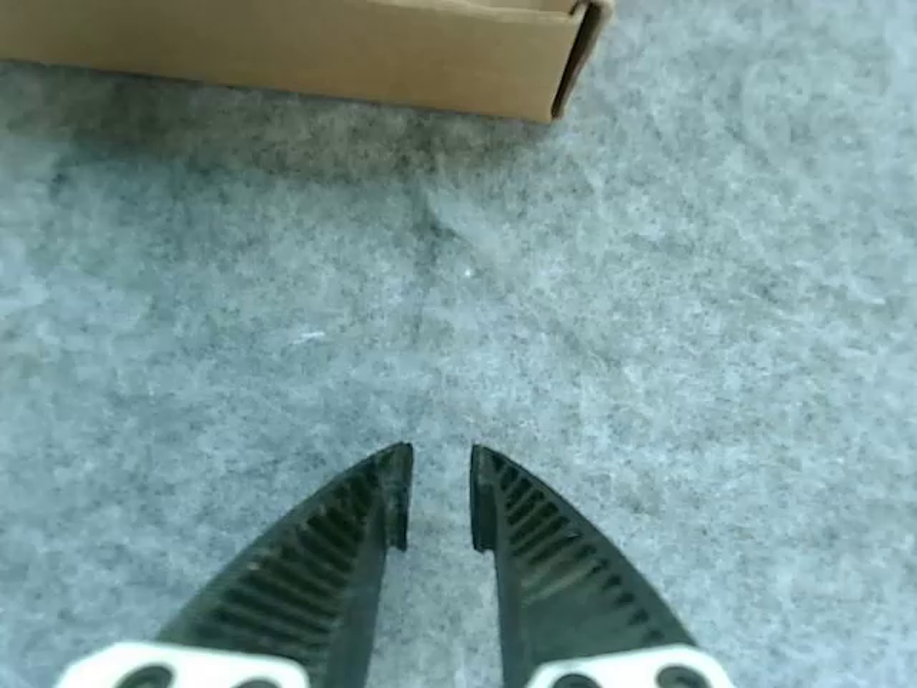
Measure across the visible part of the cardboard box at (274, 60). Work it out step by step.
Actual size ≈ 12.6 cm
Edges: (29, 60), (585, 60)
Size in pixels = 585 - 29 = 556 px
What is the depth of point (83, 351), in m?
0.139
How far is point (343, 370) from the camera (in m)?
0.141
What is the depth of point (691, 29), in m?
0.162
